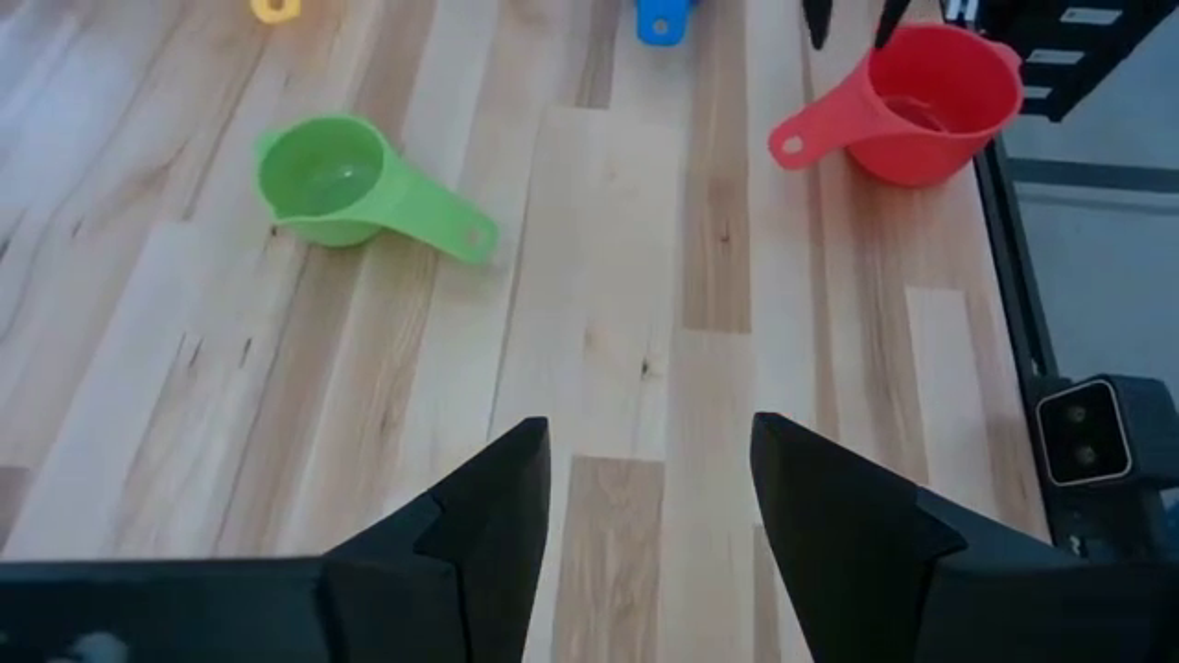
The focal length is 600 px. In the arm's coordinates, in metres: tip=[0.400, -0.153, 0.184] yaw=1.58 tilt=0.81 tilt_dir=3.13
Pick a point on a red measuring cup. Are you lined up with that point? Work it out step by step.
Red measuring cup: at (927, 100)
Spot straight below the gripper: (608, 556)
Gap right in the image ≈ 0.198 m
Gap up in the image ≈ 0.261 m
Image right, in the arm's axes = (cos(yaw), sin(yaw)) = (cos(1.58), sin(1.58)) = (-0.009, 1.000)
Image up, in the arm's axes = (-sin(yaw), cos(yaw)) = (-1.000, -0.009)
Move = gap right * image right + gap up * image up = 0.198 * (-0.009, 1.000) + 0.261 * (-1.000, -0.009) = (-0.263, 0.196) m
Target = tip + move = (0.400, -0.153) + (-0.263, 0.196) = (0.137, 0.043) m
Length of the move = sqrt((-0.263)^2 + 0.196^2) = 0.328 m
Lined up (within 0.02 m)? 0.328 >= 0.02, so no
